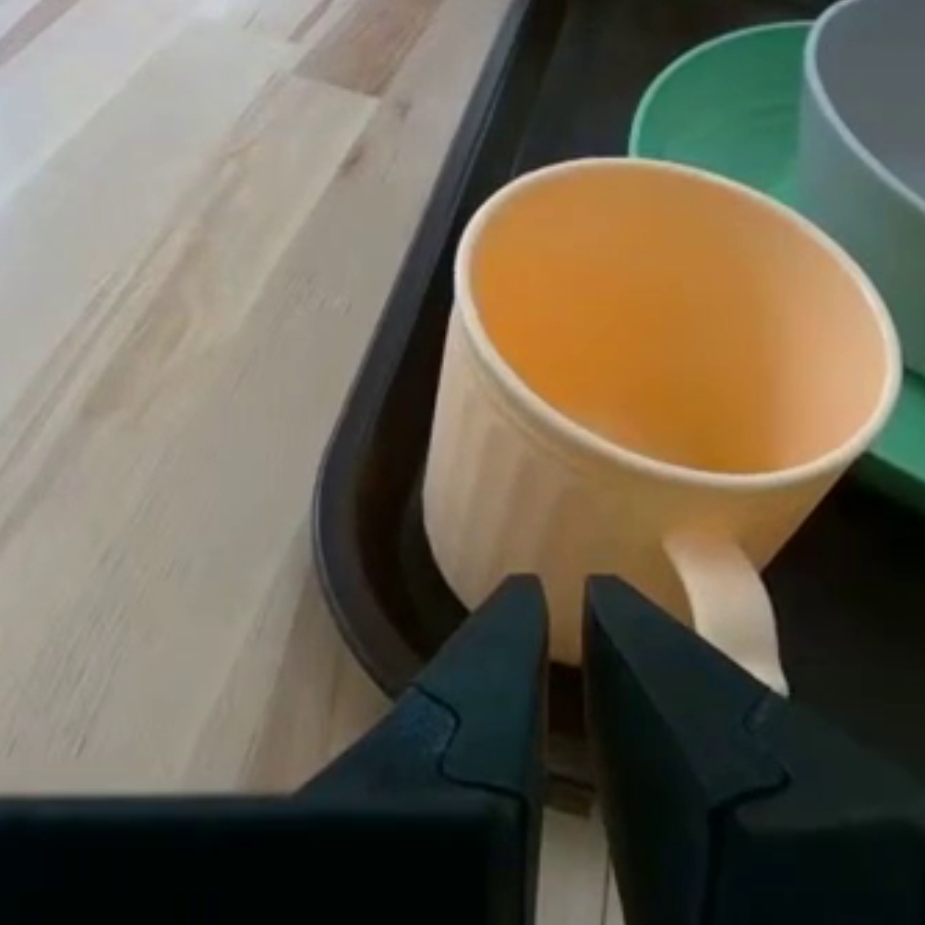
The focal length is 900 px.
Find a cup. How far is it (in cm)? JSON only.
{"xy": [671, 366], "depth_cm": 22.1}
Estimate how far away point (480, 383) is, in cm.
16.0
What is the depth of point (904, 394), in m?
0.284
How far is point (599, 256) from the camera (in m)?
0.203
